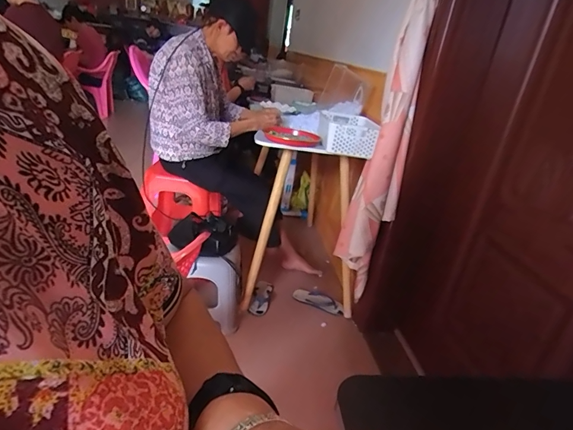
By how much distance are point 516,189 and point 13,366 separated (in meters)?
1.127

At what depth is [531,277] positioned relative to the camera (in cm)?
93.0

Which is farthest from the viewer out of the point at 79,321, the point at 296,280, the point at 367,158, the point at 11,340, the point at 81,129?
the point at 296,280

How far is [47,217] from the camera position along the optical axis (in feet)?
0.604

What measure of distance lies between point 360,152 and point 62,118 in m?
1.189

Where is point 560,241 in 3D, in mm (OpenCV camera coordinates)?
(637, 61, 843)

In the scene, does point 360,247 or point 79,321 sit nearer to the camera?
point 79,321

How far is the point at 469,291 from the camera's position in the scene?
1157 mm

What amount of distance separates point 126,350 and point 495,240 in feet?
3.652

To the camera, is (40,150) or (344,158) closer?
(40,150)

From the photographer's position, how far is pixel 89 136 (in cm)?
21.7

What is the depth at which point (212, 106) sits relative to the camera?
1563mm

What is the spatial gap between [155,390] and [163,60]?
4.681 ft

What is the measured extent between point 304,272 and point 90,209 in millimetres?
1714

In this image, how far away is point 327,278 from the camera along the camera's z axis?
6.426 ft

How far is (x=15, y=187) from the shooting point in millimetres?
175

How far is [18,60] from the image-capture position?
0.633ft

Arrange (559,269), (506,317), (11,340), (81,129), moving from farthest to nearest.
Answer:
(506,317)
(559,269)
(81,129)
(11,340)

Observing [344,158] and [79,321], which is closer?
[79,321]

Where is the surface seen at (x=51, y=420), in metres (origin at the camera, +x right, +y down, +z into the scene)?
(-0.090, 0.079, 0.150)

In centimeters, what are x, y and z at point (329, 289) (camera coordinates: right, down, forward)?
(21.8, 36.9, 185.4)

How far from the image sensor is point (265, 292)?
1.726m
